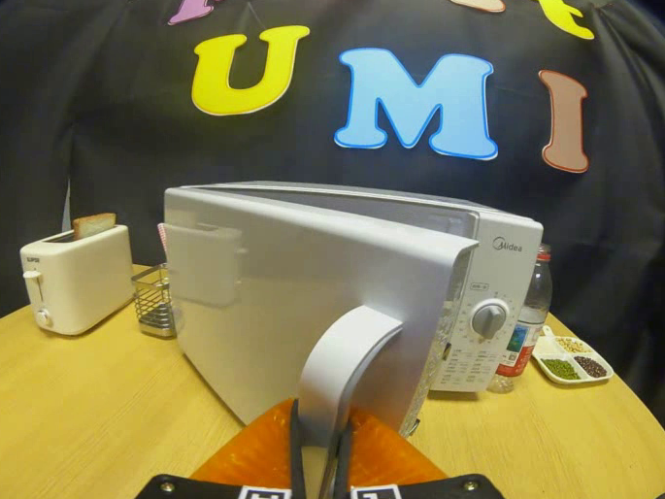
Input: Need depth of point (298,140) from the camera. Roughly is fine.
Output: 665 millimeters.
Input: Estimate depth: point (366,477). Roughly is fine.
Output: 71 millimeters.
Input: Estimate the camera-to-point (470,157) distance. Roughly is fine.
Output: 595 millimeters.
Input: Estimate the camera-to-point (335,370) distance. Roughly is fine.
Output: 101 millimeters.
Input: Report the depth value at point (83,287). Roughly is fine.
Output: 391 millimeters.
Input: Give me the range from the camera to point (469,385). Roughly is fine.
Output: 313 millimeters.
